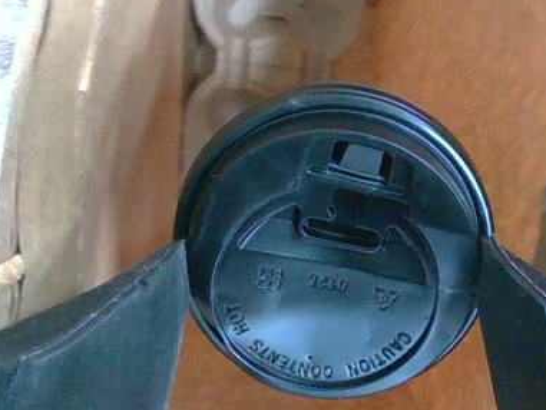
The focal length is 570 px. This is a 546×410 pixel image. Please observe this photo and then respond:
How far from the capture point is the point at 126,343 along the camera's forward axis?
0.101 meters

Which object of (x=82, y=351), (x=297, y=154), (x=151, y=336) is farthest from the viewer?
(x=297, y=154)

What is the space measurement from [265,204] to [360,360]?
49 mm

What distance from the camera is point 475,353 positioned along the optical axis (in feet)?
0.715

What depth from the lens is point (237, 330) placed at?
5.96 inches

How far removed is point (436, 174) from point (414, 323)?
0.039m

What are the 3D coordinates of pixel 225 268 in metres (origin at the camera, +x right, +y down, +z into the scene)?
(-0.012, 0.016, 0.146)

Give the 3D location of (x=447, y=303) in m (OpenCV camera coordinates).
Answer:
(0.044, 0.025, 0.140)

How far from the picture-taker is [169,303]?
12.4cm

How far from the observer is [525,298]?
0.099 m

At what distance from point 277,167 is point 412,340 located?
5.7cm

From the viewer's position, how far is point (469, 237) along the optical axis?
0.136m

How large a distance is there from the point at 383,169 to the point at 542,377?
2.45 inches

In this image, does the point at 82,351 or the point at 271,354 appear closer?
the point at 82,351

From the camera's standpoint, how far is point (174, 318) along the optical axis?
127 millimetres

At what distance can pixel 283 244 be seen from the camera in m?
0.143

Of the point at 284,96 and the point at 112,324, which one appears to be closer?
the point at 112,324

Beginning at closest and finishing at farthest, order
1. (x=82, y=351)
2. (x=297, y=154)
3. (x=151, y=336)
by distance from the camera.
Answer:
(x=82, y=351) → (x=151, y=336) → (x=297, y=154)

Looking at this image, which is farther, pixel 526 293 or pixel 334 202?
pixel 334 202

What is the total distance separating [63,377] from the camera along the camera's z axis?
79 millimetres

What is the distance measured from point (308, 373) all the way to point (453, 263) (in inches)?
1.94

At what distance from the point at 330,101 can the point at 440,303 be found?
5.8 cm

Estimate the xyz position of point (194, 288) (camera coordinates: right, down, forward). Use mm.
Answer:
(-19, 21, 145)
